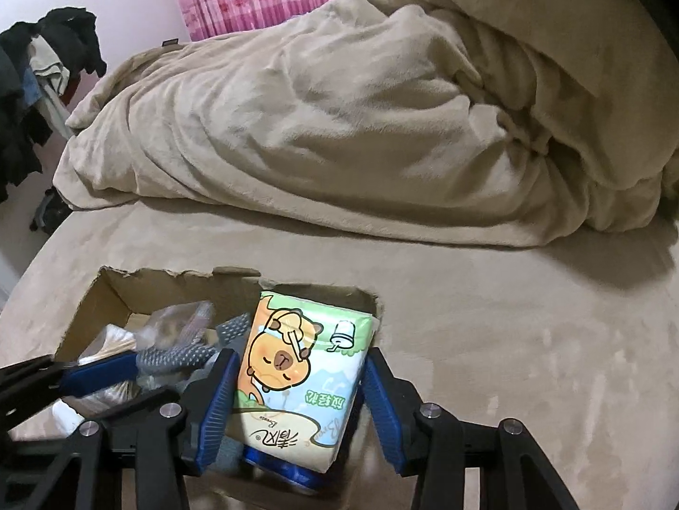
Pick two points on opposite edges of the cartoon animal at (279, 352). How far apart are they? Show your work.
Real span: about 3.3 cm
Opposite edges: (268, 392), (293, 309)
Span in pixels = sqrt((293 - 268)^2 + (392 - 309)^2) = 87 px
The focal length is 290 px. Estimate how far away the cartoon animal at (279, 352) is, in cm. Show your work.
Depth = focal length * real span / span in pixels = 290 * 3.3 / 87 = 11.0 cm
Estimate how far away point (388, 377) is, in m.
0.096
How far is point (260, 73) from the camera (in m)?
0.258
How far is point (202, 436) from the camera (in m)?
0.070
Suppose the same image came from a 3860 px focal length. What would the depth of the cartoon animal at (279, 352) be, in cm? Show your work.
Depth = focal length * real span / span in pixels = 3860 * 3.3 / 87 = 146.4 cm
